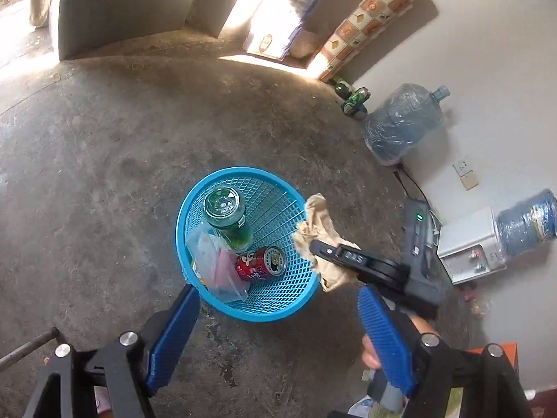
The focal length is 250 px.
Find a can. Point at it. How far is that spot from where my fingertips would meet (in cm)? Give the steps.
Where the fingertips would meet: pixel (276, 292), depth ≈ 13.1 cm
Can: pixel (265, 263), depth ≈ 45.5 cm
Ahead = object depth − fingertip depth = 45.5 − 13.1 = 32.4 cm
Right of the fingertips ≈ -1.9 cm
Down from the fingertips ≈ 3.2 cm
Total distance = √(ahead² + right² + down²) = √(32.4² + (-1.9)² + 3.2²) = 32.6 cm
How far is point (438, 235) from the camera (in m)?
1.213
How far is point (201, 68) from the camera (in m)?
0.745
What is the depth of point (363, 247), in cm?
82.3
